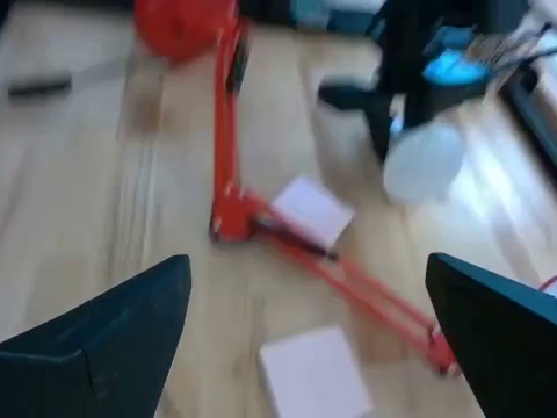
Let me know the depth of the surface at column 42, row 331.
2.5 in.
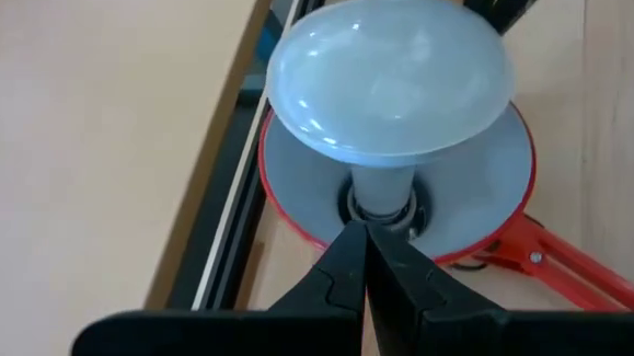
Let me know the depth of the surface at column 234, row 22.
16.4 in.
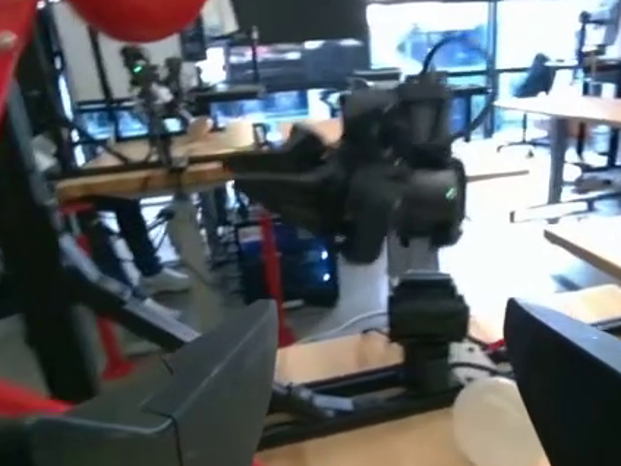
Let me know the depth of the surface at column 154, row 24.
15.8 in.
